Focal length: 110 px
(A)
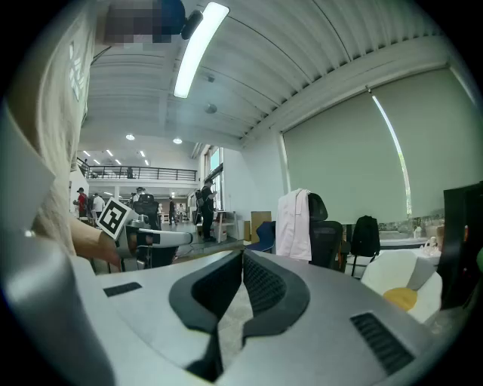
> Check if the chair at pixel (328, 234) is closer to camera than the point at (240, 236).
Yes.
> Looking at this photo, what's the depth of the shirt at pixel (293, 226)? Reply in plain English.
The depth of the shirt at pixel (293, 226) is 62 cm.
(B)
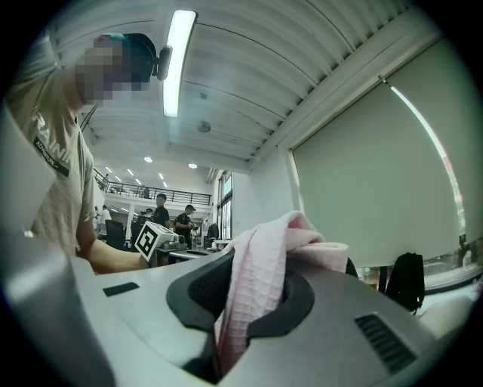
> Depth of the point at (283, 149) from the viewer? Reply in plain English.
In camera coordinates, the point at (283, 149) has a depth of 180 cm.
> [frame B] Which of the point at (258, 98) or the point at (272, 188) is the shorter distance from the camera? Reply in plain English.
From the camera's viewpoint, the closer of the point at (258, 98) and the point at (272, 188) is the point at (258, 98).
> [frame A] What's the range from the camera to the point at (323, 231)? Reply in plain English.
Along the camera's viewing axis, the point at (323, 231) is 59 cm out.
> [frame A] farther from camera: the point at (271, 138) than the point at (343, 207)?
Yes.
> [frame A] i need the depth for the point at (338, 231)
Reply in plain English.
Looking through the camera, the point at (338, 231) is about 53 cm away.
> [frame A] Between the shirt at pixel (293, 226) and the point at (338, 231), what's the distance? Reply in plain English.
The real-world distance between the shirt at pixel (293, 226) and the point at (338, 231) is approximately 28 cm.
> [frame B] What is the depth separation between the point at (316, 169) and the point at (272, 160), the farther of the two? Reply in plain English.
The depth gap between the point at (316, 169) and the farther point at (272, 160) is 60 cm.
